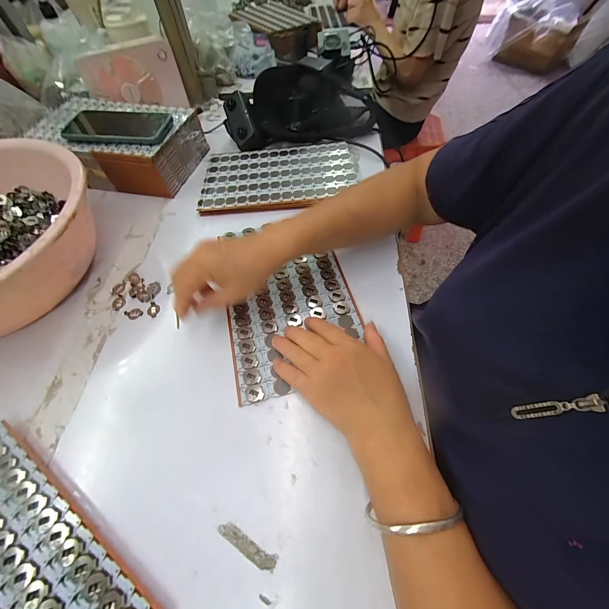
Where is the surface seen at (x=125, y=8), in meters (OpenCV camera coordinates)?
(-0.378, -0.624, 0.562)

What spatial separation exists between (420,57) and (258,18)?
22.21 inches

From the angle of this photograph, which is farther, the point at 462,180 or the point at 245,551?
the point at 462,180

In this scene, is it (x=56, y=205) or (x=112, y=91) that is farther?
(x=112, y=91)

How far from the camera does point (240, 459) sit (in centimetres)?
25.7

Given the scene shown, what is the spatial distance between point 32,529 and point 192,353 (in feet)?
0.625

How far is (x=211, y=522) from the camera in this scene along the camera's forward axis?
233mm

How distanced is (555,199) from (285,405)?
0.279 metres

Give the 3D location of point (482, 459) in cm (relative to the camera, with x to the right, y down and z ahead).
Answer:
(12.8, 11.2, 19.2)

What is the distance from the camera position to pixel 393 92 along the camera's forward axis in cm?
85.1

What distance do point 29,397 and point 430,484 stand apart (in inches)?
16.17

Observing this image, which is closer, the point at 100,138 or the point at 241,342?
the point at 241,342

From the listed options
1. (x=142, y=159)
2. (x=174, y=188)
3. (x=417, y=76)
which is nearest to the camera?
(x=142, y=159)

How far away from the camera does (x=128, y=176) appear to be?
436 mm

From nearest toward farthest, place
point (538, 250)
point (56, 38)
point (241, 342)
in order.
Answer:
point (538, 250), point (241, 342), point (56, 38)

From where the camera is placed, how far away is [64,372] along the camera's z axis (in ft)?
1.020

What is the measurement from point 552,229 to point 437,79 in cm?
98.3

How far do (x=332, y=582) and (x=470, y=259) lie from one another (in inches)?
11.61

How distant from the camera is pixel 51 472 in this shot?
254 millimetres

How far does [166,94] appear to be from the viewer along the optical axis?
580 mm

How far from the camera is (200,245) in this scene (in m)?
0.274

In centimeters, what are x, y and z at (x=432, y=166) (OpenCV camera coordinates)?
(13.9, -14.8, 28.8)

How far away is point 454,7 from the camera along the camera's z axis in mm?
701
